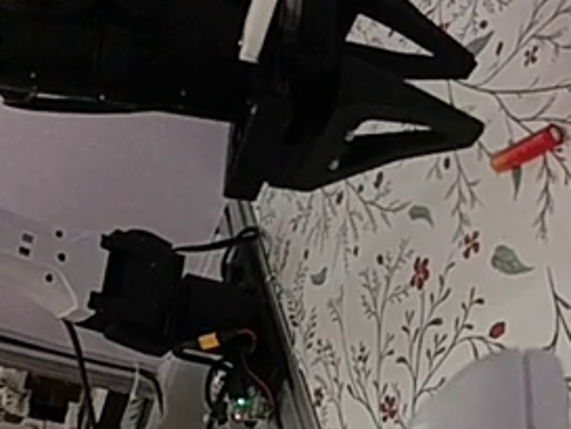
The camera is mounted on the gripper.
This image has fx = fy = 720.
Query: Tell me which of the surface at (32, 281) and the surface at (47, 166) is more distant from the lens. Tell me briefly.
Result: The surface at (47, 166), I'd say.
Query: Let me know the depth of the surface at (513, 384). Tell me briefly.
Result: Looks like 5.7 cm.
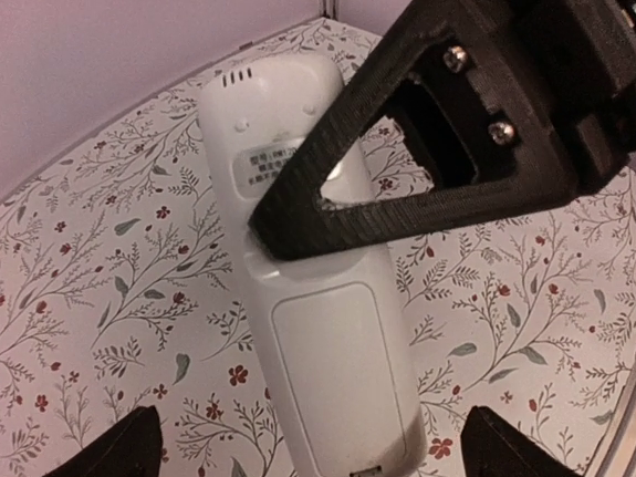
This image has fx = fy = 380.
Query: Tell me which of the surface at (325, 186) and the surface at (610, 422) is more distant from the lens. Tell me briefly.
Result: The surface at (610, 422), I'd say.
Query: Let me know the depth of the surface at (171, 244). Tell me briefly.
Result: Looks like 36.2 cm.
